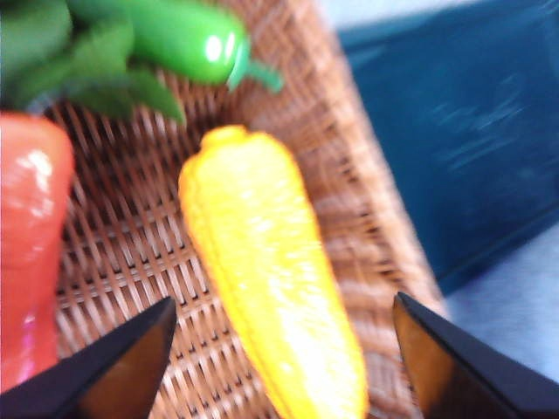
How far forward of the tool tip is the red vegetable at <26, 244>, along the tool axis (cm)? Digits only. 1
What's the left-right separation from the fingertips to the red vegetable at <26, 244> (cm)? left: 8
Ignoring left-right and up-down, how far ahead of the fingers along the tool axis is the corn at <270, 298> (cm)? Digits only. 2
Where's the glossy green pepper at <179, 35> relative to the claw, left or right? left
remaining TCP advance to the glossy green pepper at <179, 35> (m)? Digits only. 0.06
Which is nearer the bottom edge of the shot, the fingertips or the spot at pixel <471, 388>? the spot at pixel <471, 388>
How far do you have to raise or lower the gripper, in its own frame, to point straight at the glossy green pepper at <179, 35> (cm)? up: 8
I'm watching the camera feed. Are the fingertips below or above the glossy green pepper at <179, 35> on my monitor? below
